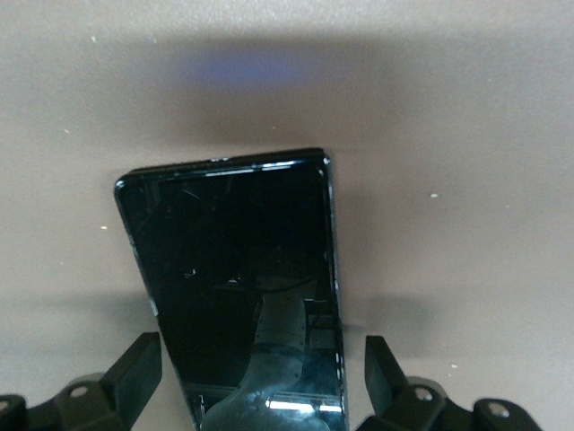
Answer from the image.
Between the point at x=312, y=363 and the point at x=546, y=79, which is at greater depth?
the point at x=312, y=363
How far is the point at x=411, y=193 from where the picture was taken?
about 119 mm
How far apart are the point at x=439, y=352 and the point at x=411, y=193 in real space, point to point?
about 78 mm
What is the true 3D distance from the point at x=204, y=375 to the point at x=546, y=79?
about 162 mm
What's the range from the camera to the point at x=297, y=284?
about 127 mm
So how far away from us is the point at x=62, y=319 in this picture?
about 146 mm
How far is the point at x=297, y=284 from the point at x=62, y=319?
about 103 mm
